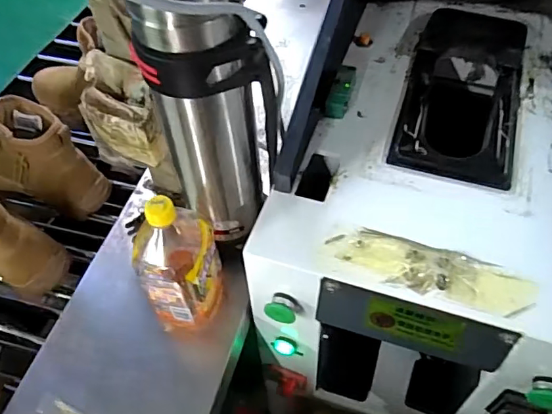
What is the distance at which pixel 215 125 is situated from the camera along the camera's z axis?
1.835ft

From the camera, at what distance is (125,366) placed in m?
0.638

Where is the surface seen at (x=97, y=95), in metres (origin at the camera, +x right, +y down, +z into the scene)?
(-0.229, -0.143, 0.647)

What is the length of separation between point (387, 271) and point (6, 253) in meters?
0.489

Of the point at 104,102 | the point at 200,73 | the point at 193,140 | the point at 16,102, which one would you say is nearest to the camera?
the point at 200,73

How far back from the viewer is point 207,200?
0.655m

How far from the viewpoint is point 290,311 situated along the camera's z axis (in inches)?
23.30

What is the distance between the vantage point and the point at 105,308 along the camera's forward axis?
2.281 ft

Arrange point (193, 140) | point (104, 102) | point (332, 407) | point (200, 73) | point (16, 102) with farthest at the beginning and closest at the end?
point (332, 407) > point (16, 102) > point (104, 102) > point (193, 140) > point (200, 73)

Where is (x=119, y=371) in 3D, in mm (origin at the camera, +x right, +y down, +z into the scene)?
(-197, 208, 634)

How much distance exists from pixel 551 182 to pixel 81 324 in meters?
0.636

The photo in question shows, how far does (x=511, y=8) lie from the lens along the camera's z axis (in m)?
0.857

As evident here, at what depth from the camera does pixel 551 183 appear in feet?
1.994

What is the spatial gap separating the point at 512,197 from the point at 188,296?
0.404m

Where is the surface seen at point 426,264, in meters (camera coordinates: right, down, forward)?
(0.163, 0.062, 0.538)

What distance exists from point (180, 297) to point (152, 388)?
0.125 meters

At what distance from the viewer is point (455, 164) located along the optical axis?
631mm

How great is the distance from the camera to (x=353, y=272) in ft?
1.763

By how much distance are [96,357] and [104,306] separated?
0.247 ft

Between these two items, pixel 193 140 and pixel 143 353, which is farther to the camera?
pixel 143 353

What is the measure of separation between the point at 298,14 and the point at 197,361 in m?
0.844

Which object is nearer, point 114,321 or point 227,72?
point 227,72

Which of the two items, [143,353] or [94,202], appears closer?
[143,353]
